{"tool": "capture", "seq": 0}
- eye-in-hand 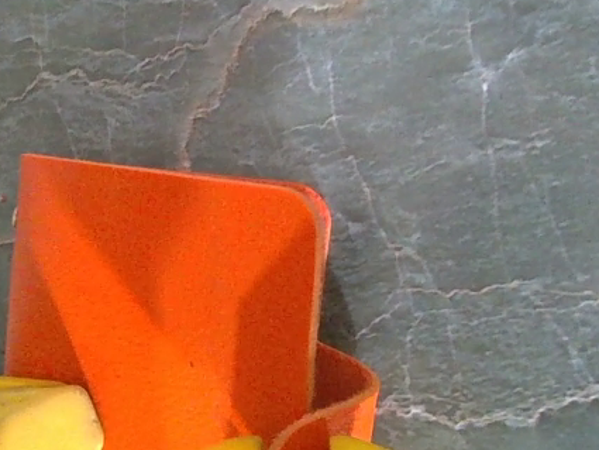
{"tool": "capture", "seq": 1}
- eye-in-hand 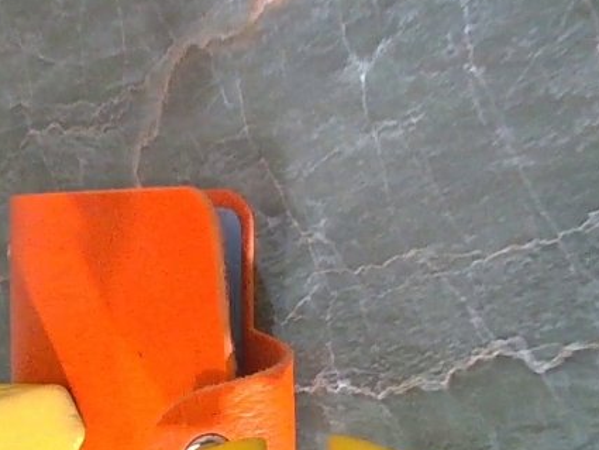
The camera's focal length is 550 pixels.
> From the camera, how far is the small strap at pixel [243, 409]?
10.0 cm
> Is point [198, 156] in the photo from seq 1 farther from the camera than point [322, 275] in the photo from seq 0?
yes
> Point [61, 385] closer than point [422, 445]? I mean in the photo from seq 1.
no
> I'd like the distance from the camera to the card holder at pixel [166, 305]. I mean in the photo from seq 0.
10.1 cm
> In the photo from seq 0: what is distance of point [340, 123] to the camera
10.6 cm
